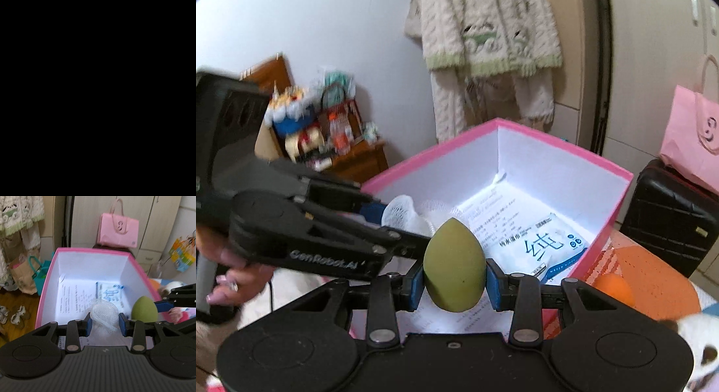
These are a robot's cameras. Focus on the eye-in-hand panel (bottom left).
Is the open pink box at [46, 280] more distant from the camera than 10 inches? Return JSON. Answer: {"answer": false}
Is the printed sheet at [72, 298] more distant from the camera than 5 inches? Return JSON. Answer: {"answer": true}
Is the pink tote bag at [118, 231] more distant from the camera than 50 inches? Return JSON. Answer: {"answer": false}
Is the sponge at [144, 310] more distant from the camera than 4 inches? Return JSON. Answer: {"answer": true}
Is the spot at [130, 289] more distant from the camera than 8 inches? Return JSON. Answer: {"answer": true}
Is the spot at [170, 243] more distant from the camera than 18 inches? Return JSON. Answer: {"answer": true}
